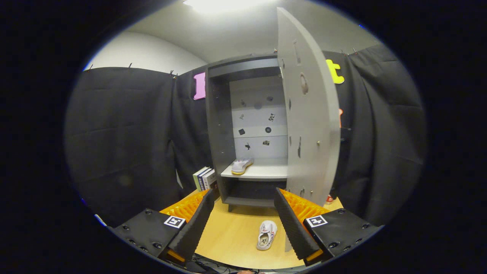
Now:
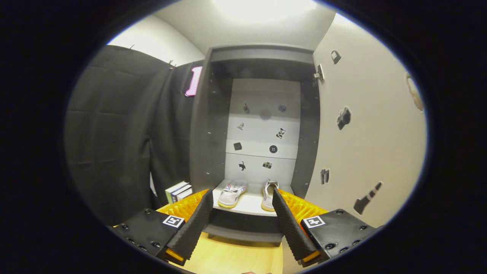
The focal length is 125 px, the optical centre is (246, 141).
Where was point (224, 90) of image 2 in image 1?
[223, 93]
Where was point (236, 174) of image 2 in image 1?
[244, 153]
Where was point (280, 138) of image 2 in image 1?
[271, 121]
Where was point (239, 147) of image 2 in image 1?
[243, 132]
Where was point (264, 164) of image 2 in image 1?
[263, 142]
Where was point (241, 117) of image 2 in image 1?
[241, 110]
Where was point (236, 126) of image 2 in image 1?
[238, 117]
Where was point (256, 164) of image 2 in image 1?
[257, 143]
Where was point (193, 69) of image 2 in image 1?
[195, 76]
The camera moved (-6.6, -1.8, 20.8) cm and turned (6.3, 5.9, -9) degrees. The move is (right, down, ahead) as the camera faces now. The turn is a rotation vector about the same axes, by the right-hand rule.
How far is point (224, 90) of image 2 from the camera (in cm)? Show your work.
Same point in image 1: (223, 93)
Lens distortion: too large to triangulate
Depth by eye ~ 50.3 cm
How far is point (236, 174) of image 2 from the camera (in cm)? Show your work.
Same point in image 1: (244, 153)
Lens distortion: too large to triangulate
Depth by eye ~ 60.8 cm
